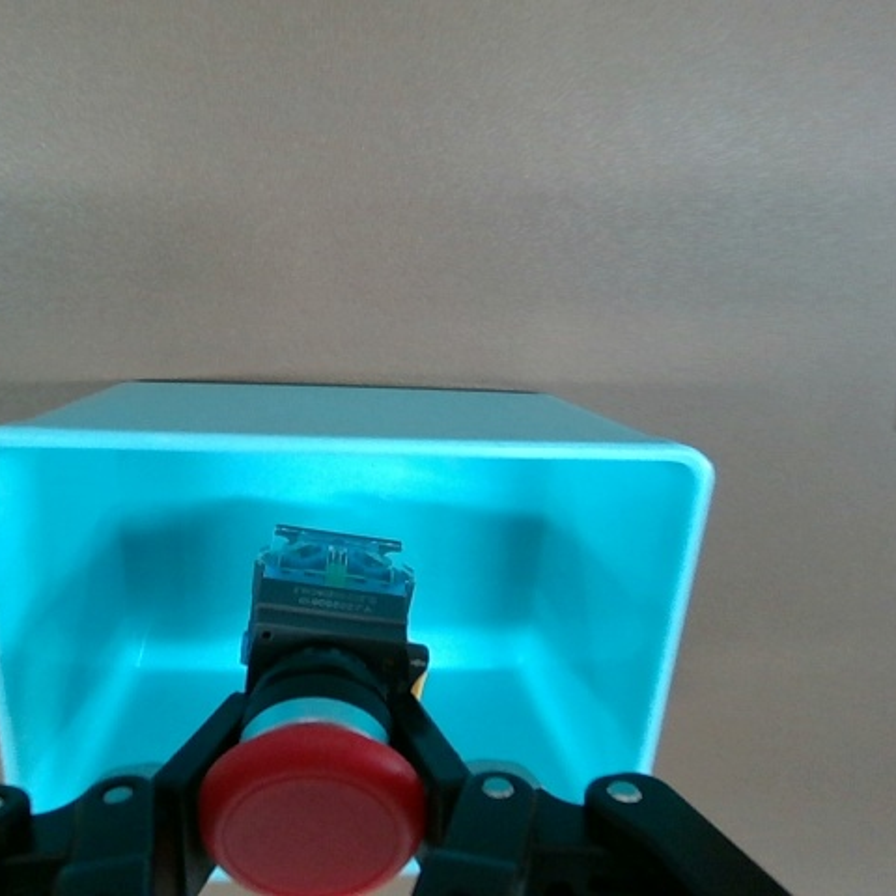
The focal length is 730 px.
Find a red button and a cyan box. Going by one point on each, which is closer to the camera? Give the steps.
Red button: at (312, 811), depth ≈ 11.1 cm
Cyan box: at (126, 508), depth ≈ 21.9 cm
Compare the depths: 11.1 < 21.9
Closer to the camera: red button
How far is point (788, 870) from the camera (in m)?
0.29
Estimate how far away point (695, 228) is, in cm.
20.5
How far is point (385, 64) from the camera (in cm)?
18.5
